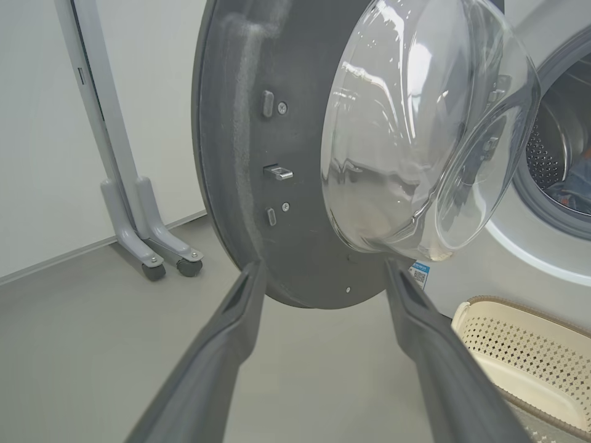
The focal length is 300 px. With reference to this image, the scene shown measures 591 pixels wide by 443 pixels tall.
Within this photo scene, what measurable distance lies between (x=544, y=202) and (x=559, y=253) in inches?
3.48

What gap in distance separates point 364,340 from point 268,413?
23.4cm

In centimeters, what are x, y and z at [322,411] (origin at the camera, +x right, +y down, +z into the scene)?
(4.2, 29.2, 44.2)

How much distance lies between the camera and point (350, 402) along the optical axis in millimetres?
464

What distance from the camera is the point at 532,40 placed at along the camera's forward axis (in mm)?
446

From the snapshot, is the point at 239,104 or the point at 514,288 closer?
the point at 239,104

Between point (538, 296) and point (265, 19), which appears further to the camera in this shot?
point (538, 296)

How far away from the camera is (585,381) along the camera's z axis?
430mm

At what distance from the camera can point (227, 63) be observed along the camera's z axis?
200mm

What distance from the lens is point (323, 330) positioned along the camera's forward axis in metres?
0.565

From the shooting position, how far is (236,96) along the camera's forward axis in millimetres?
205

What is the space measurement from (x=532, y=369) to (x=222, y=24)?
67.0cm

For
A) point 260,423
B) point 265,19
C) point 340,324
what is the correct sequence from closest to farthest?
point 265,19 < point 260,423 < point 340,324

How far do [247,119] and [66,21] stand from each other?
0.634 m

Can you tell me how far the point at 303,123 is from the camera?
0.757 ft

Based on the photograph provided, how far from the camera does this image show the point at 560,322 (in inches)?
17.79

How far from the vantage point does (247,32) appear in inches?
7.68

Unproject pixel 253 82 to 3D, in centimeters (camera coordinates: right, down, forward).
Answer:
(-2.7, -9.1, 20.3)

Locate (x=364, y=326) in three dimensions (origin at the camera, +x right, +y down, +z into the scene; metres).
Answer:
(0.143, 0.217, 0.599)

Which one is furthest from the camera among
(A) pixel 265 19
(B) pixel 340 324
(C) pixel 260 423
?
(B) pixel 340 324

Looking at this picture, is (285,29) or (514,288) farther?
(514,288)

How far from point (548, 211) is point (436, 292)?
0.254 m

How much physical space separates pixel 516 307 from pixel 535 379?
0.443 ft
